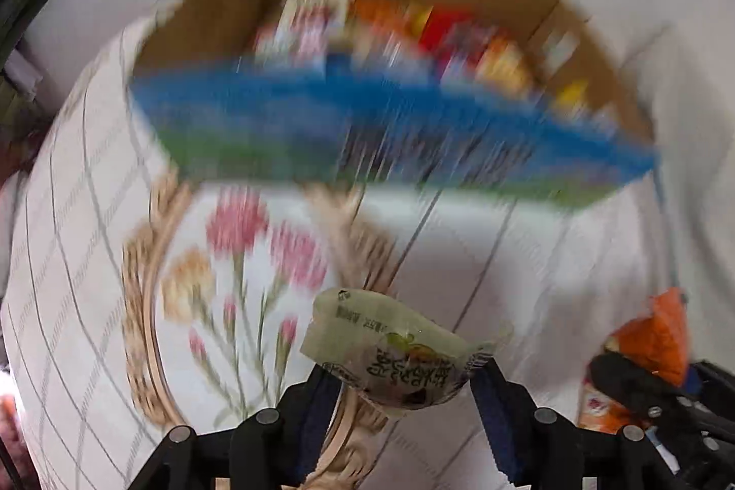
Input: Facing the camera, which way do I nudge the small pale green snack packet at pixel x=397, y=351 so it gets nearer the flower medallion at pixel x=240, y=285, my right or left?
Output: right
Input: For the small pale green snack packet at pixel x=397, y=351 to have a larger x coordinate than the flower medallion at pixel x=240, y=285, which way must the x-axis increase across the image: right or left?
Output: right
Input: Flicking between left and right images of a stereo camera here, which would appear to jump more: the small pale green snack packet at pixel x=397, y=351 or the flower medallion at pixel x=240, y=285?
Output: the small pale green snack packet
